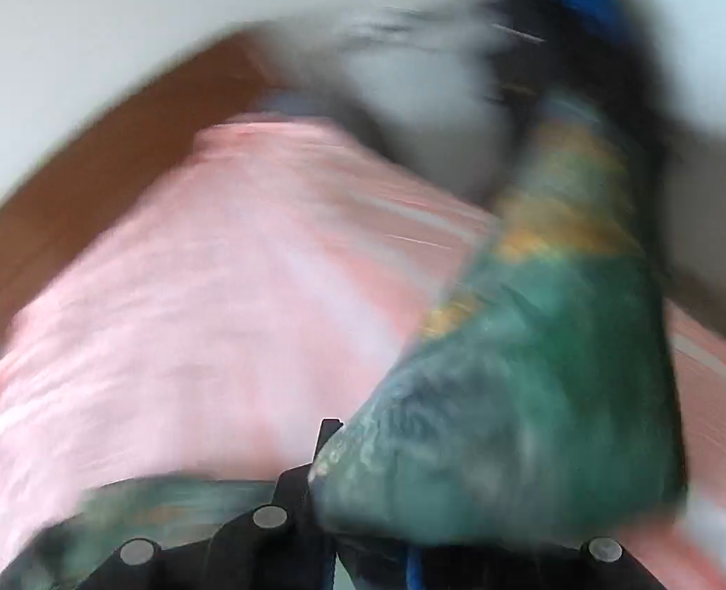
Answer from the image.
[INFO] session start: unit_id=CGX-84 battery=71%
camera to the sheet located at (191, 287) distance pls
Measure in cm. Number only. 89
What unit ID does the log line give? The unit ID is CGX-84.
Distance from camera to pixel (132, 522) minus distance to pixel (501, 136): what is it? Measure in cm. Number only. -140
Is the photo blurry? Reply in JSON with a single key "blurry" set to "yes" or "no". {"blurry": "yes"}
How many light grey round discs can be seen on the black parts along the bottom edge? There are three light grey round discs.
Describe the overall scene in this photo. A green patterned cloth with patches of yellow is held up close to the camera, above a wide pink striped cloth surface. Black gripper parts show along the bottom edge, with a brown edge and a pale wall behind. Much of the picture is smeared by motion.
